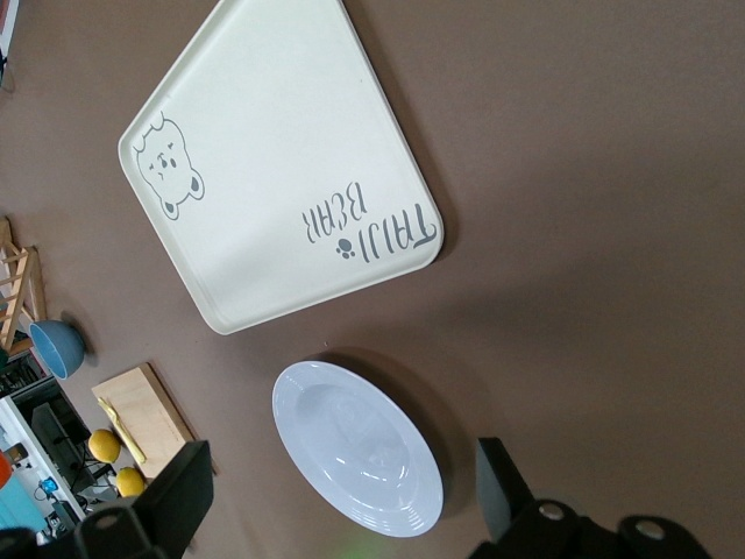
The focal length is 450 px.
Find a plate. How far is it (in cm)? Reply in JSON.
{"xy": [353, 443], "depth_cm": 50.2}
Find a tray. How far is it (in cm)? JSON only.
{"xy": [270, 168], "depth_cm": 41.9}
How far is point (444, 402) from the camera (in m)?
0.413
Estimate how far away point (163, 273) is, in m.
0.622
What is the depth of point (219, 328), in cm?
56.8
